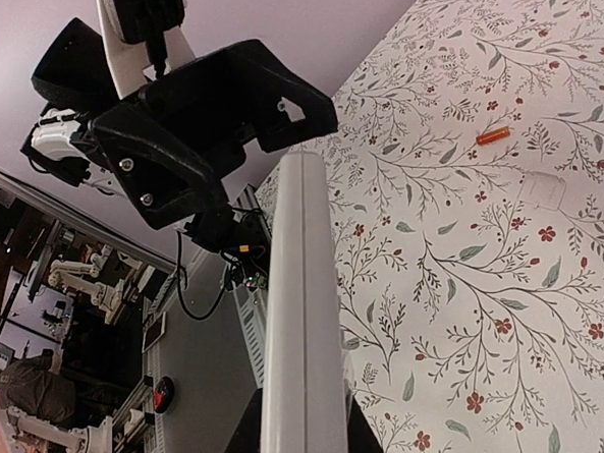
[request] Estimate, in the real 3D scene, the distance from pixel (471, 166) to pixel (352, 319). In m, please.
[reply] I get 0.233 meters.
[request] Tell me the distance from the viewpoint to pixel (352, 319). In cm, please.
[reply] Pixel (352, 319) sits about 41.3 centimeters away.
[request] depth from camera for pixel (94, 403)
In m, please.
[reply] About 2.361 meters.
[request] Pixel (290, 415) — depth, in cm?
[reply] It's 5.7 centimeters away.
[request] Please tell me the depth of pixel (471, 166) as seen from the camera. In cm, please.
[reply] Close to 37.7 centimeters.
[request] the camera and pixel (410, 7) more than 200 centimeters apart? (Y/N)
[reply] N
